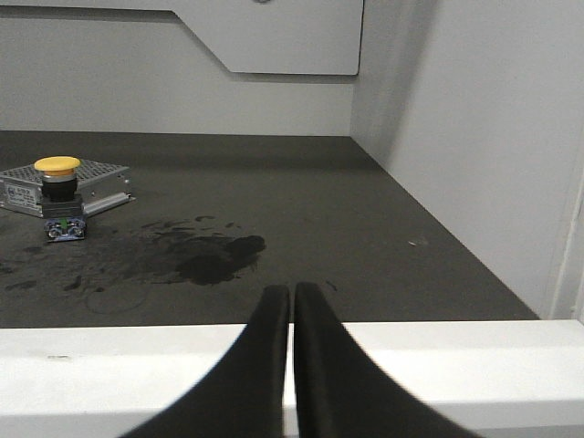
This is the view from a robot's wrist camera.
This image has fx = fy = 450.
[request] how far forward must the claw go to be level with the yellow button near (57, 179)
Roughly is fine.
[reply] The forward distance from the fingertips along the gripper's pointing direction to the yellow button near (57, 179) is 30 cm.
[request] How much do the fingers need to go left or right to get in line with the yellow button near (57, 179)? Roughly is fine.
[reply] To line the gripper up with the yellow button near (57, 179), it needs to move 21 cm to the left.
